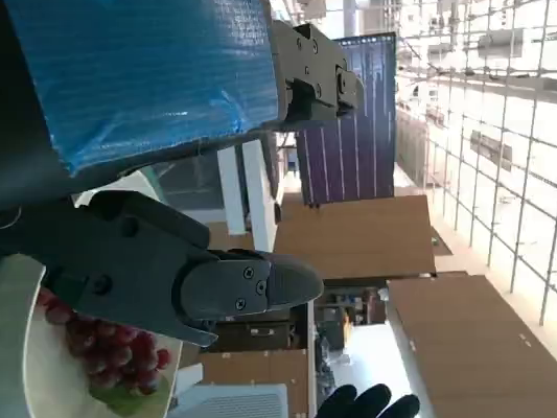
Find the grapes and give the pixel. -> 116,351
